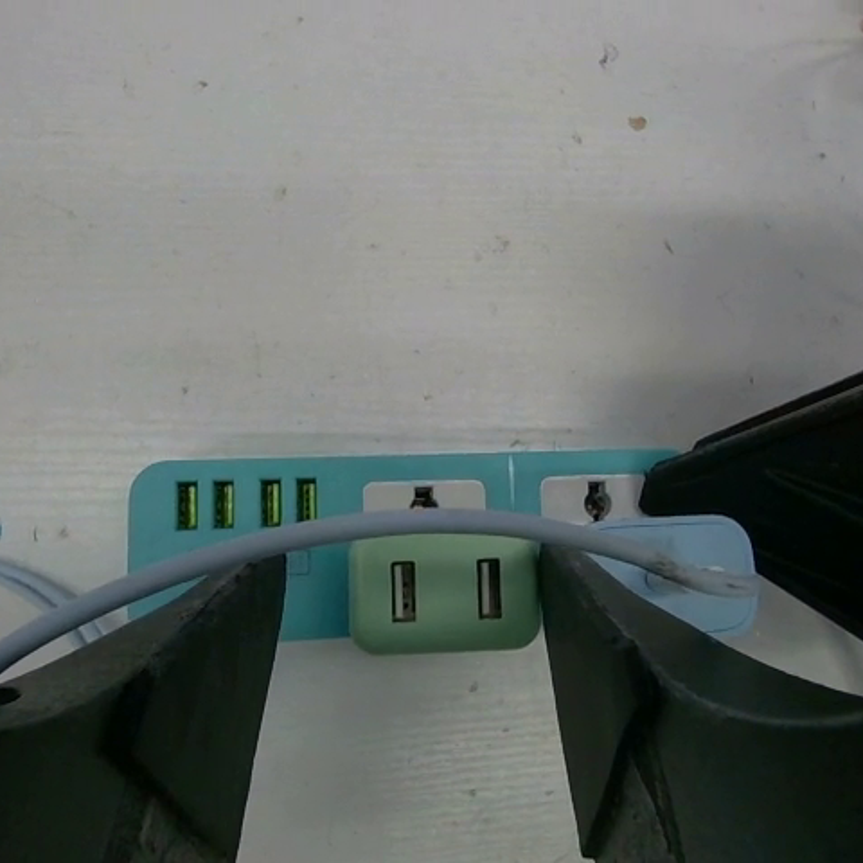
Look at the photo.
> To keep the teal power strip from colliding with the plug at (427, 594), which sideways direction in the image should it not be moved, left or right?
right
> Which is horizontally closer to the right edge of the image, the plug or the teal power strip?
the plug
